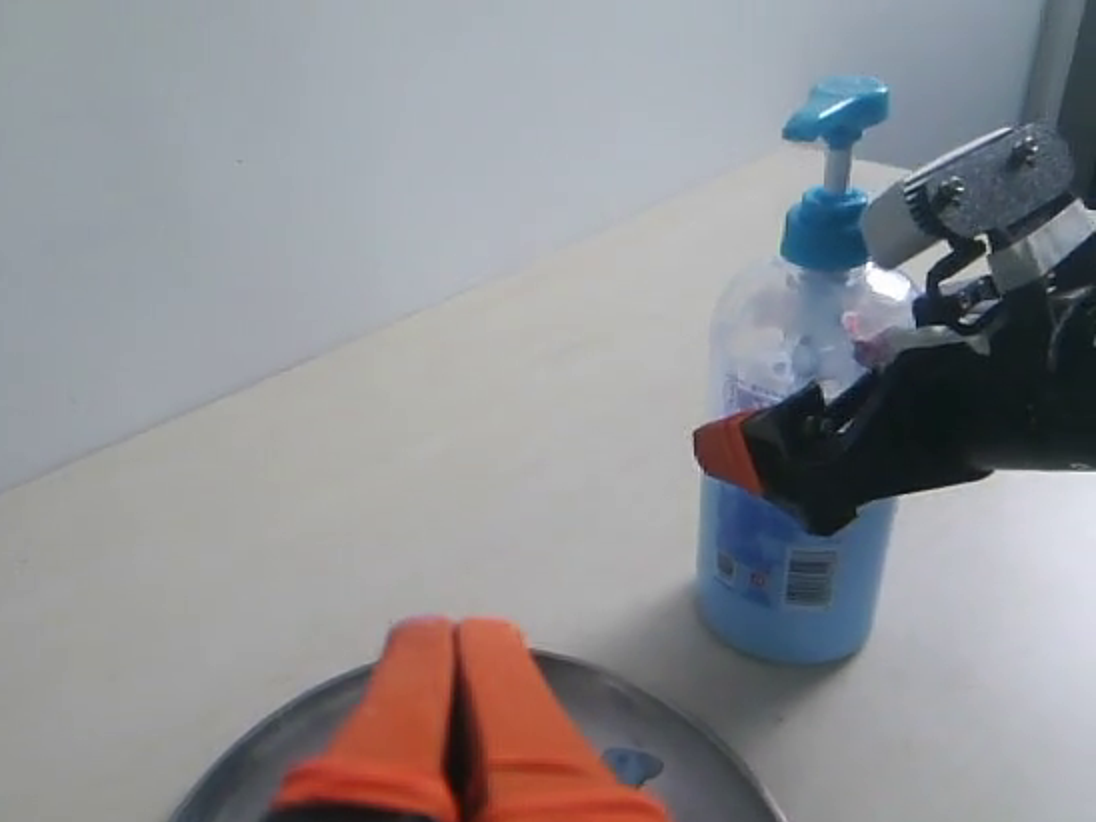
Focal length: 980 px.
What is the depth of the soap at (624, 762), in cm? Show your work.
Real size ≈ 2.4 cm
Edges: (602, 751), (654, 777)
Size in pixels = √((654 - 602)² + (777 - 751)²) = 58 px
Distance = focal length × real size / size in pixels = 980 × 2.4 / 58 = 40.6 cm
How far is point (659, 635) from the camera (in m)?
0.491
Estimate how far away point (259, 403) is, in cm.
72.0
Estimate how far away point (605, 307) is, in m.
0.789
